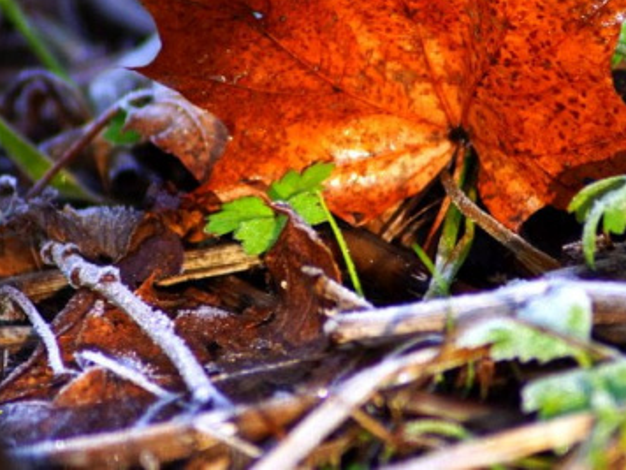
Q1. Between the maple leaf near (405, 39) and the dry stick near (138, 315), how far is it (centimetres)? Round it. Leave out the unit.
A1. 7

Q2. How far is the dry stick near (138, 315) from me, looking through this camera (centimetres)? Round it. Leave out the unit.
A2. 24

